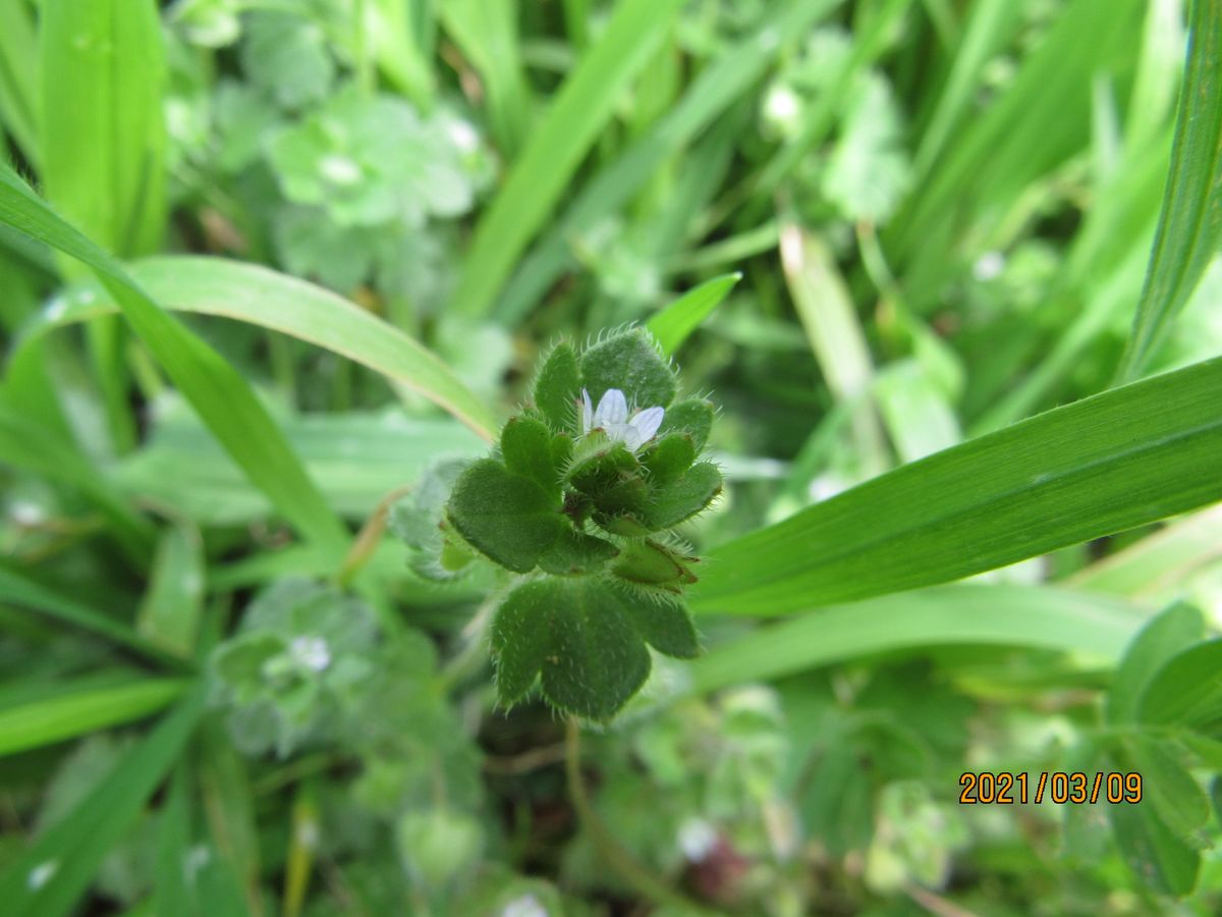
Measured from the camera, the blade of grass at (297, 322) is 4in away.
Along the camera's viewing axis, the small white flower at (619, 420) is 3in out.
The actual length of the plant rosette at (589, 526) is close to 1in.
